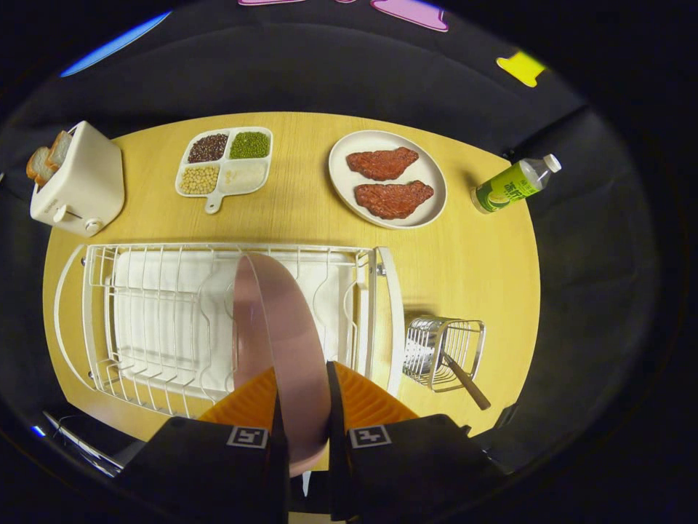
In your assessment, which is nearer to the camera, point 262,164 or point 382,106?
point 262,164

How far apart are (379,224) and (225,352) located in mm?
301

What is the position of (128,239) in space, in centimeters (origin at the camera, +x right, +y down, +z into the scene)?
(-35.7, -5.0, 26.5)

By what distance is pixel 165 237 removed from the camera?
28.3cm

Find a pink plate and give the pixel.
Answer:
(277,327)

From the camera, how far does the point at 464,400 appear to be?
33.3 cm

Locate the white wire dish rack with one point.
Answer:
(160, 321)

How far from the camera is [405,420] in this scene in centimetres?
7.5

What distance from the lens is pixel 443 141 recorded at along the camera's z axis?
1.508 ft

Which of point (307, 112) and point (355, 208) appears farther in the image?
point (307, 112)

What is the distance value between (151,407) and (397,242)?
1.705 ft

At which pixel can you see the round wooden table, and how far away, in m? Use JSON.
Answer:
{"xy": [480, 276], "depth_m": 0.391}

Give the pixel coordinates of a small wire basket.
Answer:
(443, 349)

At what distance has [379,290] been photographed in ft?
1.11

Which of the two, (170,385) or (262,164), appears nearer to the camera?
(170,385)

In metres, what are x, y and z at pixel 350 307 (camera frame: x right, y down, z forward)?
(0.003, 0.070, 0.318)

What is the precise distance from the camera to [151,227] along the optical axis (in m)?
0.28

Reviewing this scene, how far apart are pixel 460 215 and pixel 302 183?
29.3 centimetres

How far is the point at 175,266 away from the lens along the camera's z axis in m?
0.27

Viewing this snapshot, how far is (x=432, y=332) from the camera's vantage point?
0.27 metres

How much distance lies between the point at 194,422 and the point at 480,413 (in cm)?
52.4
